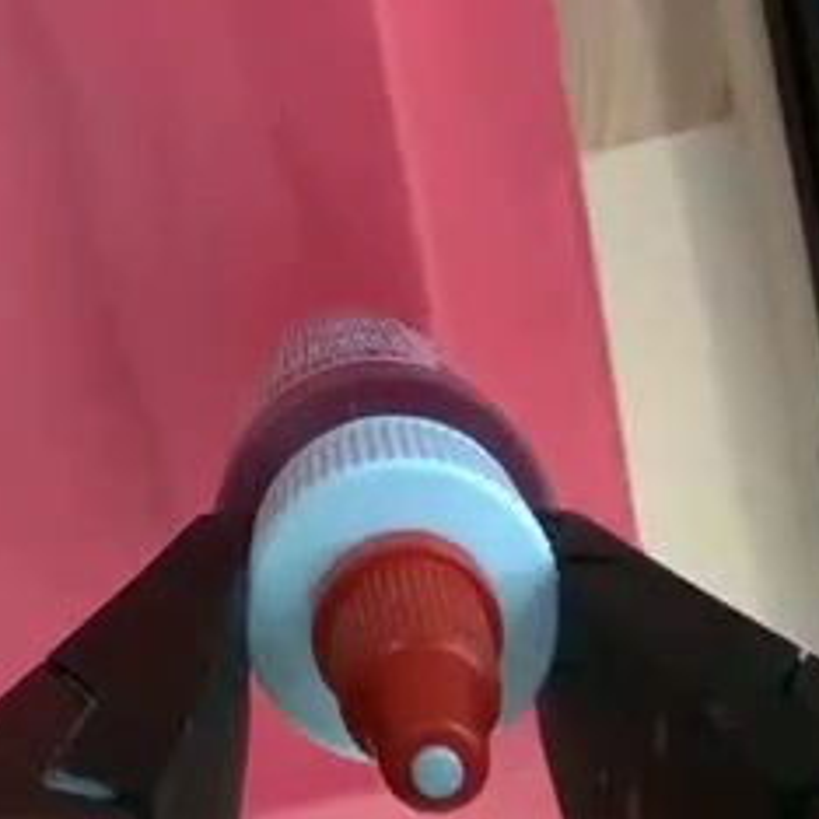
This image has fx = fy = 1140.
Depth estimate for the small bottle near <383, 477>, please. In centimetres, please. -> 9.3 cm
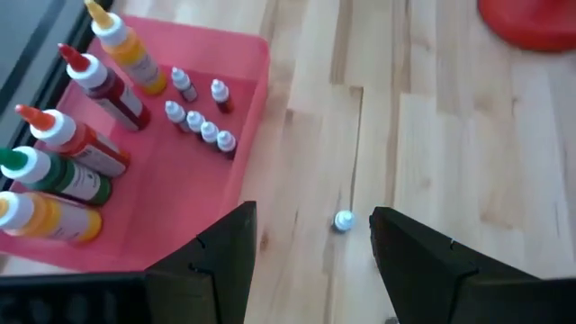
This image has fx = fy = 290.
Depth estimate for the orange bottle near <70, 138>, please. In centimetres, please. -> 24.5 cm
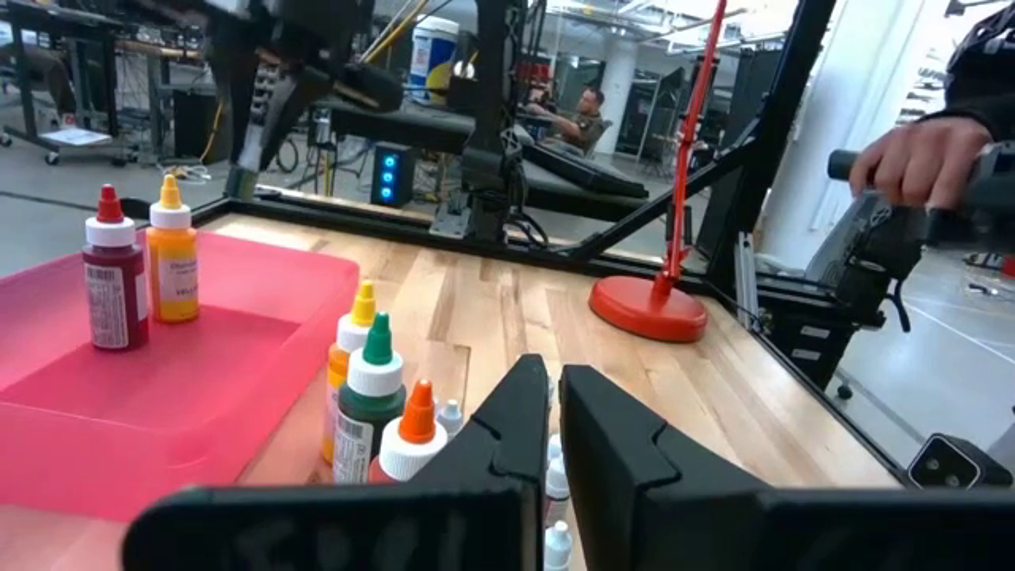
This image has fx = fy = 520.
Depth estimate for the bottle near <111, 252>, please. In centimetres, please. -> 36.9 cm
